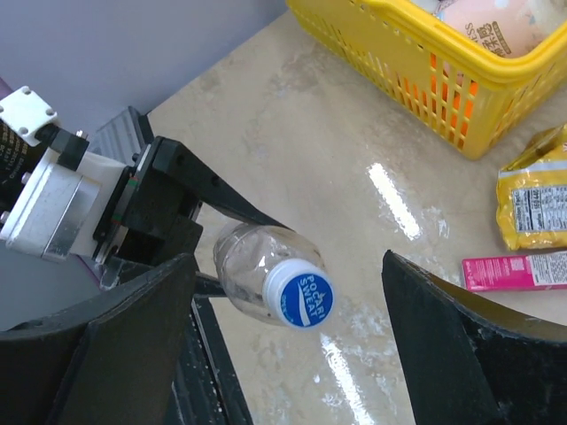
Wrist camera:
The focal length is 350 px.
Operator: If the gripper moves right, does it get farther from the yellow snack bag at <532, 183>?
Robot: no
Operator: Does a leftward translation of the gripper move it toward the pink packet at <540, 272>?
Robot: no
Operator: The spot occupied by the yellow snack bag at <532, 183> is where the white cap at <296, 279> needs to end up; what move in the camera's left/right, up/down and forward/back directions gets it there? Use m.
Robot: right: 0.266m, up: 0.066m, forward: 0.222m
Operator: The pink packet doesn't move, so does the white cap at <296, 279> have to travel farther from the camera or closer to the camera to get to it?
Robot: farther
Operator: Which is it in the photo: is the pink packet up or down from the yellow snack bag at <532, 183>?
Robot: down
